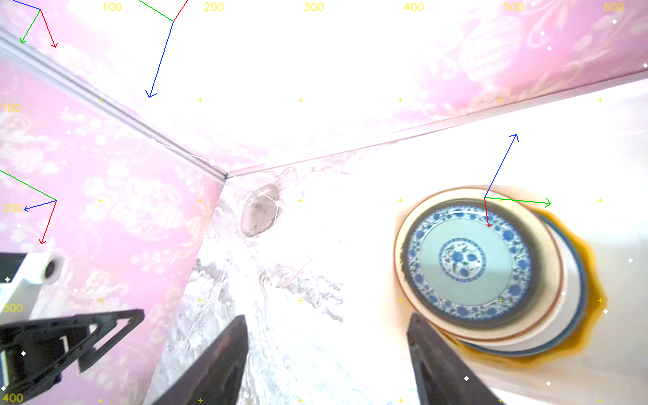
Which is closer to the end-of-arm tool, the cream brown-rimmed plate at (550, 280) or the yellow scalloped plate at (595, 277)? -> the cream brown-rimmed plate
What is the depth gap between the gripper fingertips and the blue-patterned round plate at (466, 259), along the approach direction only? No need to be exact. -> around 17 cm
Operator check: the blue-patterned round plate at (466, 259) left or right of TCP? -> right
